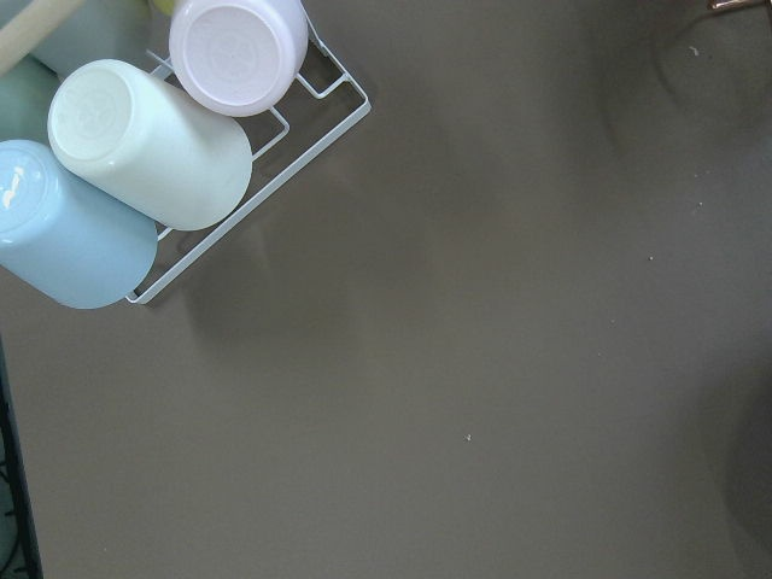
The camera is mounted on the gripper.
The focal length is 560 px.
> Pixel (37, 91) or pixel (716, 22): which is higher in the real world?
pixel (37, 91)
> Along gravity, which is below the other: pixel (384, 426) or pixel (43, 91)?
pixel (384, 426)
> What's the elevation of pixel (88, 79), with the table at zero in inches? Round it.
6 inches
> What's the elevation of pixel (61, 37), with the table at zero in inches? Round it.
5 inches
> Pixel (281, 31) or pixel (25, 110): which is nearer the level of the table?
pixel (25, 110)
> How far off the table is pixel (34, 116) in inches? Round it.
4 inches
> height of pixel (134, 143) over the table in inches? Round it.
6 inches
